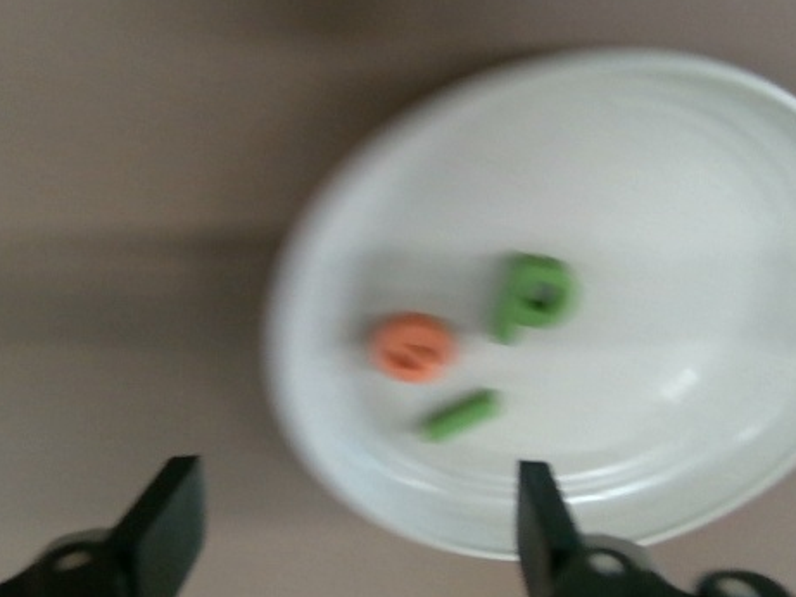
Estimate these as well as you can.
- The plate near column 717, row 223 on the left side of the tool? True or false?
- False.
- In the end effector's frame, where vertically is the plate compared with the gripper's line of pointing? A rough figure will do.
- 2 inches up.
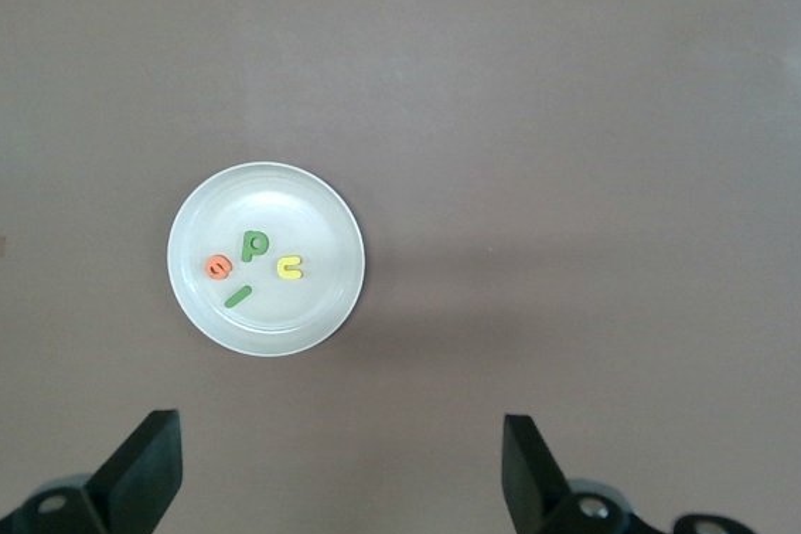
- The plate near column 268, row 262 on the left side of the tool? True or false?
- True.
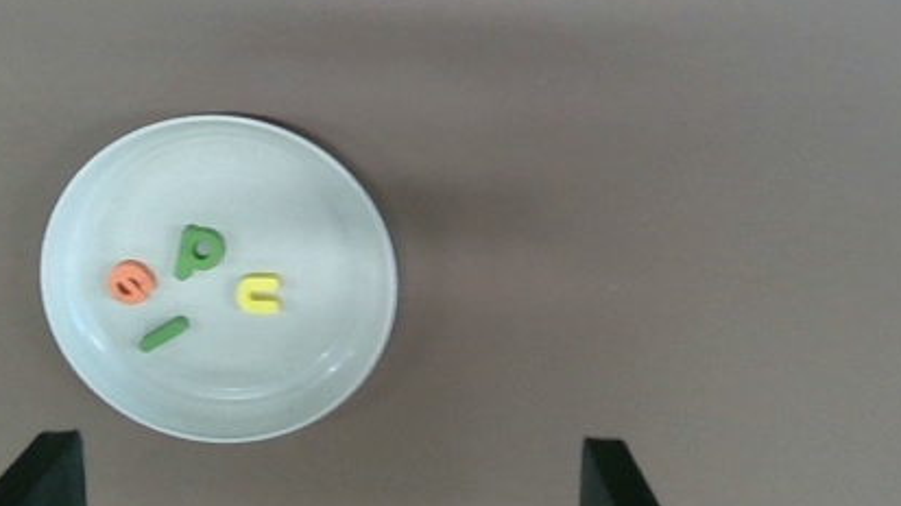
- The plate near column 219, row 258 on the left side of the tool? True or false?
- True.
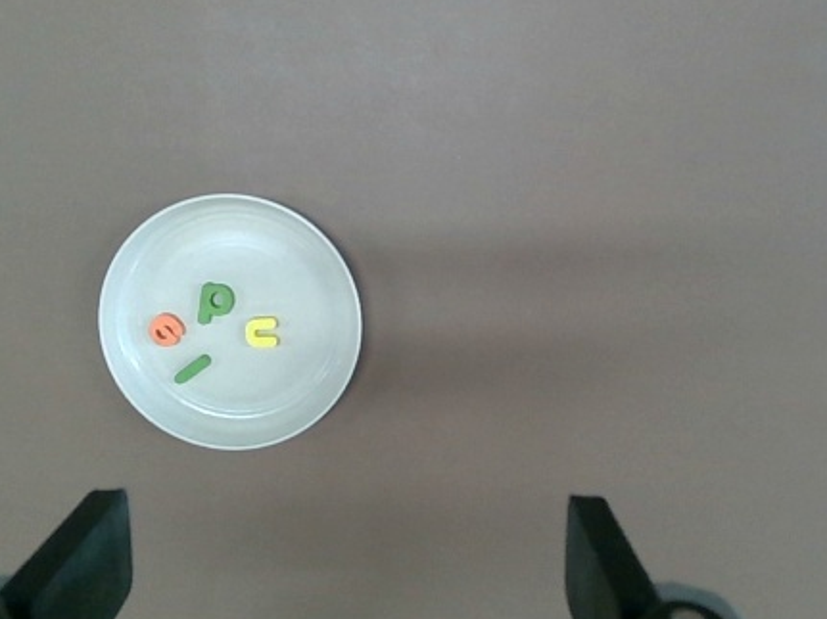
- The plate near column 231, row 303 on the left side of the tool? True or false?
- True.
